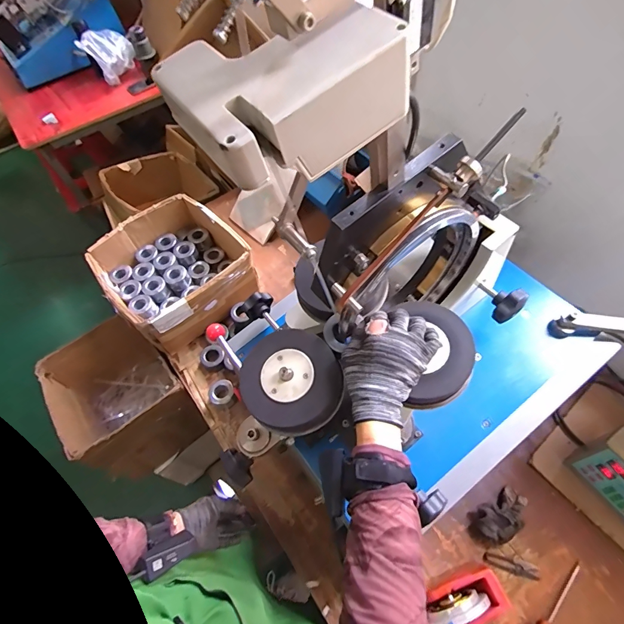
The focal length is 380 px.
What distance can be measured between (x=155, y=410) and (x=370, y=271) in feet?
2.385

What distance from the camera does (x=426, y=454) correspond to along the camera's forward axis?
0.625 meters

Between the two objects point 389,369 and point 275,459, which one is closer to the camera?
point 389,369

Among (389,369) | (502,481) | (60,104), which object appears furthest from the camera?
(60,104)

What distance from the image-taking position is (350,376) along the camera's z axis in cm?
44.6

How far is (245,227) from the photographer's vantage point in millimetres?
1188

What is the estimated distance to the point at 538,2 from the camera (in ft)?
2.115

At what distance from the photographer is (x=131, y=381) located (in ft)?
4.005

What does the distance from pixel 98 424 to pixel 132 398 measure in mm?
114

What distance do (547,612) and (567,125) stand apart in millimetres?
887

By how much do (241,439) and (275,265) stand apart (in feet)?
2.119

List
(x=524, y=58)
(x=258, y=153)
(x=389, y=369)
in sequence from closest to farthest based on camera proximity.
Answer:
(x=258, y=153)
(x=389, y=369)
(x=524, y=58)

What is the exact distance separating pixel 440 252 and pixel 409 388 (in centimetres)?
25.8

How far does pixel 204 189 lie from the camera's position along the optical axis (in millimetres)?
1452

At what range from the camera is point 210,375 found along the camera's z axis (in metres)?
0.940

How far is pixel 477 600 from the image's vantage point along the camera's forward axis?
0.606 metres

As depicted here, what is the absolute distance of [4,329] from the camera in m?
2.028

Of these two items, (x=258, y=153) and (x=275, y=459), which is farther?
(x=275, y=459)

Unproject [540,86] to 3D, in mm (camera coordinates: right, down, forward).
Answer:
(431, -425, 714)

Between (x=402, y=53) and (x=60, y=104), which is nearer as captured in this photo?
(x=402, y=53)

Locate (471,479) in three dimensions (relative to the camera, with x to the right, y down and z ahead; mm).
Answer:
(256, 270, 608)

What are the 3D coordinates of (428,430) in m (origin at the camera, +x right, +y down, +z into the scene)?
(0.199, 0.201, 0.642)

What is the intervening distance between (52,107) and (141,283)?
114.0cm
